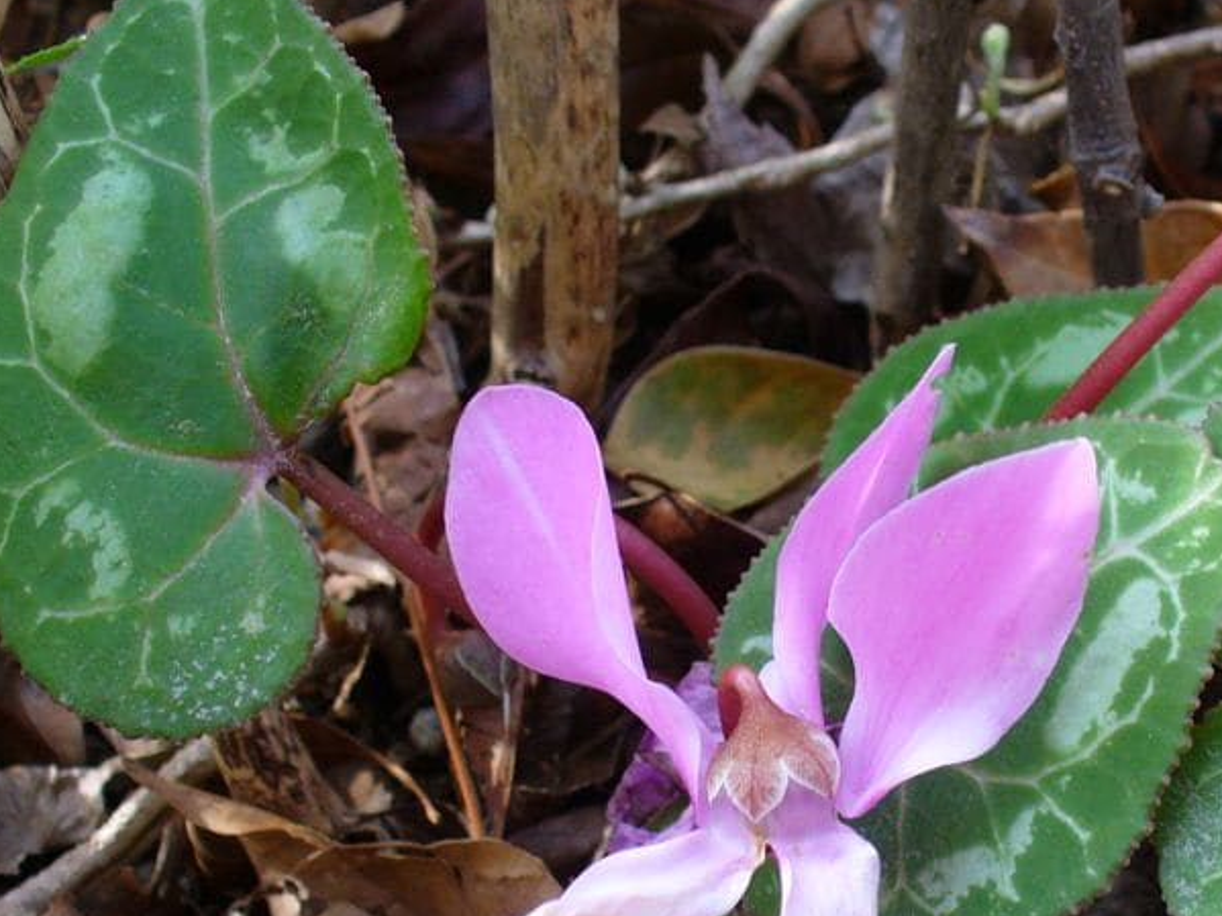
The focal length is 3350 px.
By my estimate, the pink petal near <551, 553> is 23.8 centimetres from the camera.
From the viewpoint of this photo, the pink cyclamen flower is 23.7 centimetres away.
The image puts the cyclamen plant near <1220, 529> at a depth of 24.4 centimetres.
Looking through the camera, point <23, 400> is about 25.9 centimetres away.
